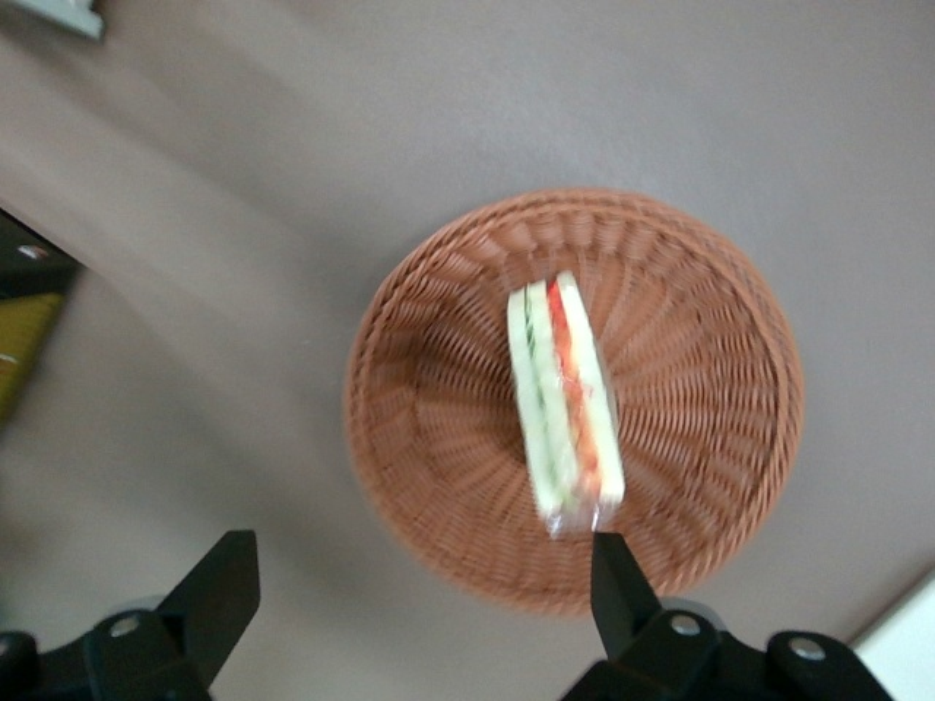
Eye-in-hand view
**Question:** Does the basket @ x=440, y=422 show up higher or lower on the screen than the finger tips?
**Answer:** Higher.

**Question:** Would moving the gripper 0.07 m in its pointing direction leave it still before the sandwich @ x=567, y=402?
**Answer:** Yes.

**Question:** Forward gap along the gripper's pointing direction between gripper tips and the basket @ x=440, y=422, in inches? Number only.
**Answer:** 9.9

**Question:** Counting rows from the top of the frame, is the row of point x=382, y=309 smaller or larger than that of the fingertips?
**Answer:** Smaller.

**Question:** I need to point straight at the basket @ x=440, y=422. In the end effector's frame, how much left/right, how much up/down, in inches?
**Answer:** left by 0.4; down by 1.5

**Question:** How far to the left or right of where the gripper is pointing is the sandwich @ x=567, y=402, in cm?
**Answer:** right by 6.7

